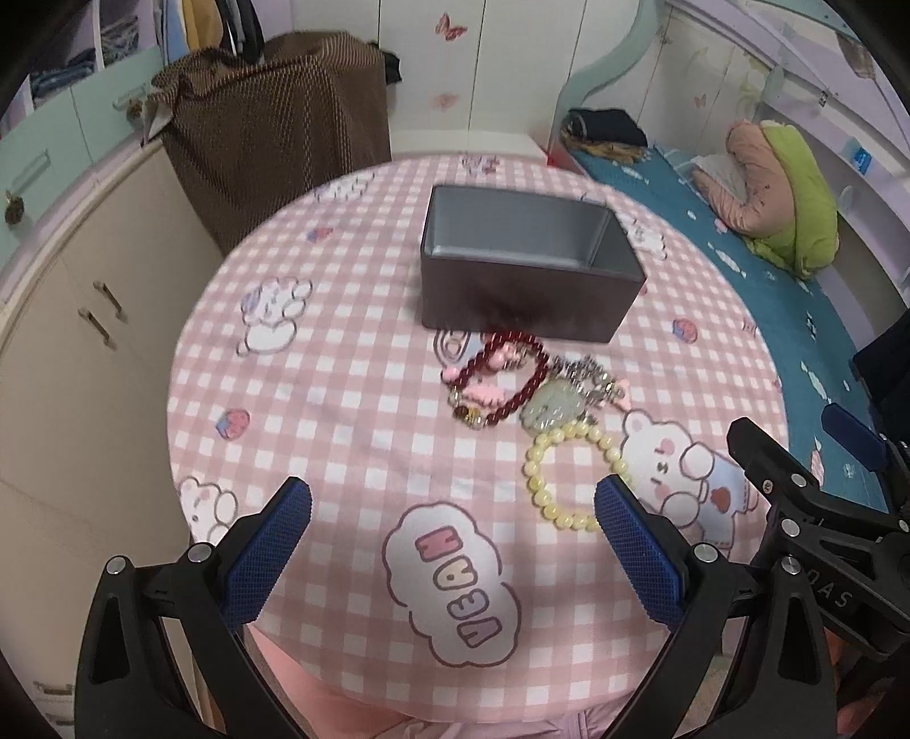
> To centre the brown dotted bag seen at x=273, y=131 in view, should the wrist camera pan right or left?
A) left
B) right
A
> Was the camera aimed too far right to have the brown dotted bag seen at x=273, y=131 centred?
A) no
B) yes
B
